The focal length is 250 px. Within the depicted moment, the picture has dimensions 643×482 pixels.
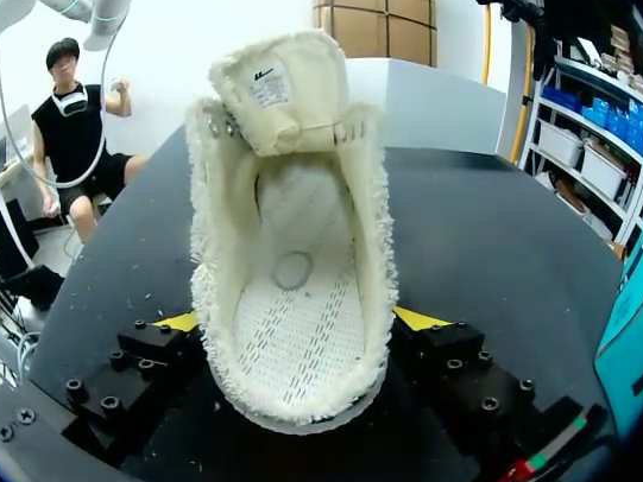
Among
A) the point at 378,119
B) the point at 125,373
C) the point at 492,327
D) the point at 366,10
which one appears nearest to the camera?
the point at 125,373

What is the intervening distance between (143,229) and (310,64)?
0.19 meters

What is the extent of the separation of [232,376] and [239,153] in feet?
0.39

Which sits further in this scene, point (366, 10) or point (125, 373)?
point (366, 10)

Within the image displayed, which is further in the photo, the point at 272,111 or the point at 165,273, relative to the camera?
the point at 165,273

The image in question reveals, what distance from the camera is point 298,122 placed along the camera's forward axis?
0.13m

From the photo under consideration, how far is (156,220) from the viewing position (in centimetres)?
19.4

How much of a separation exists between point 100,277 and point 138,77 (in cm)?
159.5

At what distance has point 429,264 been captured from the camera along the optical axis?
16.5 cm

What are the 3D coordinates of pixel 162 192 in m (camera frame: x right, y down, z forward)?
(-0.173, -0.050, 0.232)

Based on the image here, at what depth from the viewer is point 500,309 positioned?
13.1cm

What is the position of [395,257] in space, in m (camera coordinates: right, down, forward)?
(0.051, 0.012, 0.171)

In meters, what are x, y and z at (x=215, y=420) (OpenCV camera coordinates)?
(-0.044, 0.079, 0.081)

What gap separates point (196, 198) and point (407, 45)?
1644 mm

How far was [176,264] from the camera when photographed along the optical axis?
0.15m

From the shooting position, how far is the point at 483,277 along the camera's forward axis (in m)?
0.15

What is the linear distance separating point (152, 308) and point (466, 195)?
1.019 feet

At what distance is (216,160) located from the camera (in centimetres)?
11.0

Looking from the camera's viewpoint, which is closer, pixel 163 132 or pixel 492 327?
pixel 492 327

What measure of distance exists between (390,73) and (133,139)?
166.8 cm

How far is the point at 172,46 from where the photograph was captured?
921 millimetres

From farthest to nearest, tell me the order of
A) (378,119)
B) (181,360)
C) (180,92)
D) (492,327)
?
(180,92) → (492,327) → (378,119) → (181,360)

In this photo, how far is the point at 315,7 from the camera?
971mm
